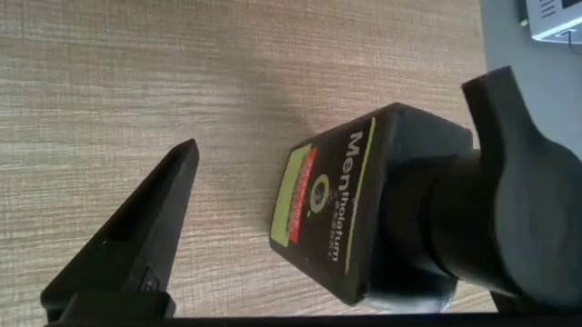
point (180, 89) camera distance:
167 millimetres
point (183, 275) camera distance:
160 millimetres
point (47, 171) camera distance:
139 millimetres
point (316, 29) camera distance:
208 millimetres
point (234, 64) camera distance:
181 millimetres
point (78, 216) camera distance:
142 millimetres
